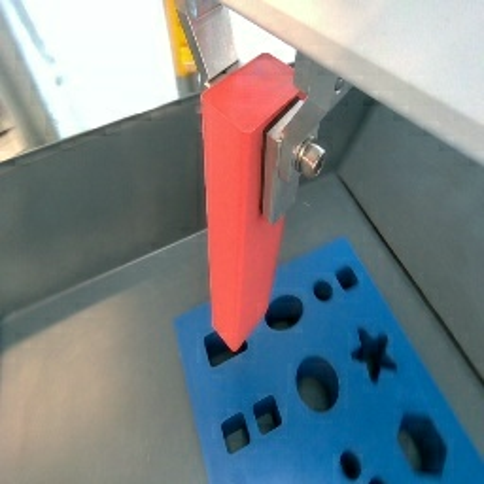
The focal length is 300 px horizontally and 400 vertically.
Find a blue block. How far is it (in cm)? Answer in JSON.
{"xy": [329, 386], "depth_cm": 31.9}
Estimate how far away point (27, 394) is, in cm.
34.7
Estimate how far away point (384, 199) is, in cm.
43.2
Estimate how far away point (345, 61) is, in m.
0.075
